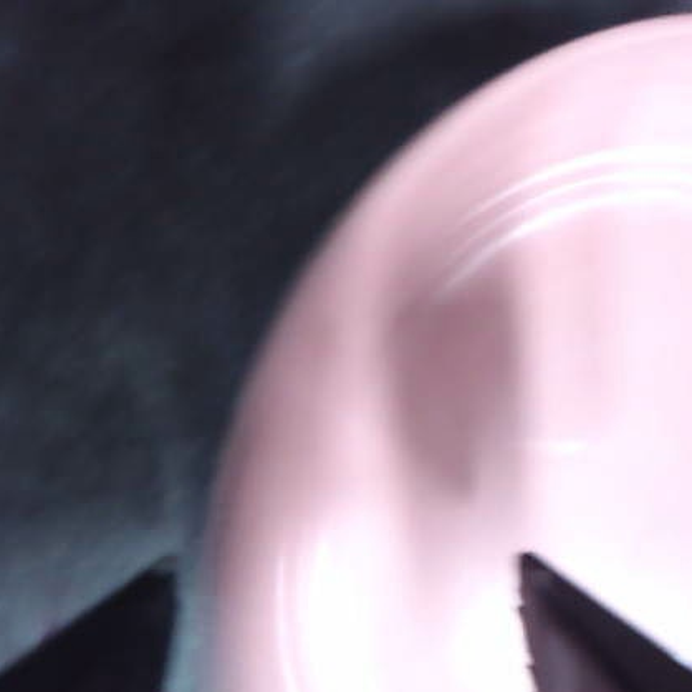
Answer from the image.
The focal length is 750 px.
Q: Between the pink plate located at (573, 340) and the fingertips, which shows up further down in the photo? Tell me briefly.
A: In the photo, the fingertips appear further down.
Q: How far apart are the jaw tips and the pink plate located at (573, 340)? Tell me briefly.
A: Right now, the pink plate located at (573, 340) is 8.6 centimetres from the gripper tips.
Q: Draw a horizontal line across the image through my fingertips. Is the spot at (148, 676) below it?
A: Yes.
